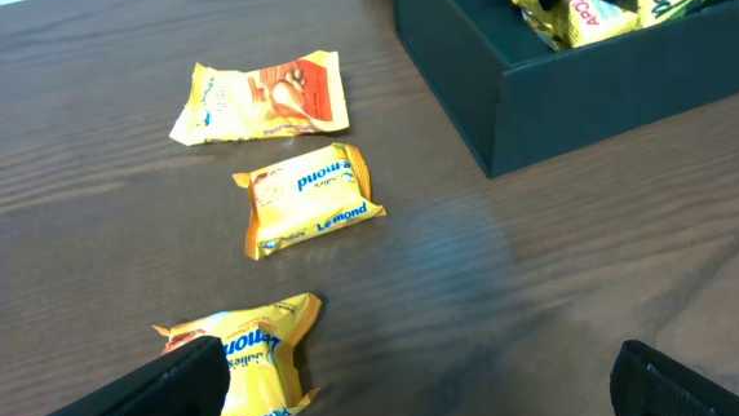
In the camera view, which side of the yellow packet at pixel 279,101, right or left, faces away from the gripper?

left

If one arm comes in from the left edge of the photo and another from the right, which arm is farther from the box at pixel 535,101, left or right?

left

